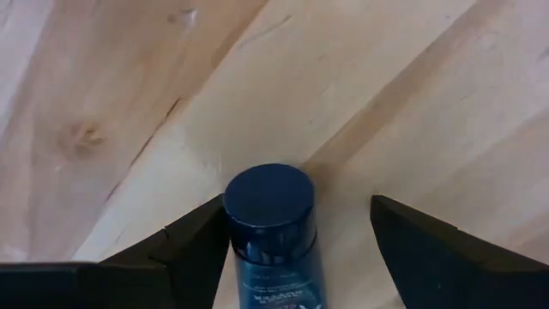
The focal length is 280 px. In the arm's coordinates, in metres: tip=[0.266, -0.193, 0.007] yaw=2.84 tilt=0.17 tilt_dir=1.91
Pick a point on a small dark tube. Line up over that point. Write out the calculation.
Small dark tube: pixel (274, 232)
Spot straight below the gripper: (302, 205)
Error right in the picture ~ -0.013 m
Error up in the picture ~ 0.008 m (measured parallel to the ground, though from here the point appears below the landing spot)
Picture right, in the arm's axes = (cos(yaw), sin(yaw)) = (cos(2.84), sin(2.84)) = (-0.955, 0.297)
Picture up, in the arm's axes = (-sin(yaw), cos(yaw)) = (-0.297, -0.955)
Move = error right * picture right + error up * picture up = -0.013 * (-0.955, 0.297) + 0.008 * (-0.297, -0.955) = (0.010, -0.012) m
New position = tip + move = (0.266, -0.193) + (0.010, -0.012) = (0.276, -0.205) m
Length of the move = sqrt(0.010**2 + (-0.012)**2) = 0.016 m
Lined up before the move (within 0.02 m)? 0.016 < 0.02, so yes
